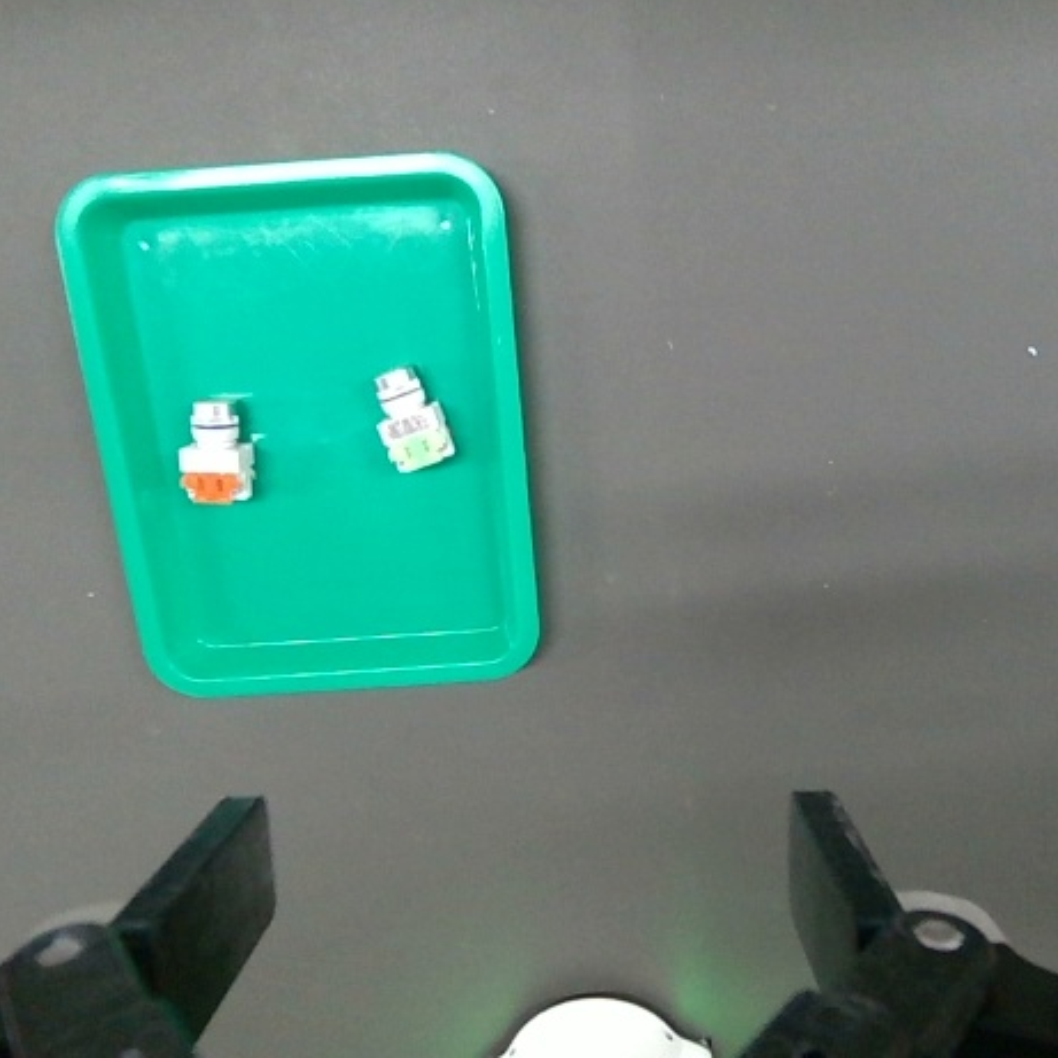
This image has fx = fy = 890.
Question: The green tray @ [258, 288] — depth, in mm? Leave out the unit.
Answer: 555

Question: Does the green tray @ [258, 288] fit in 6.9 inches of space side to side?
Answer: no

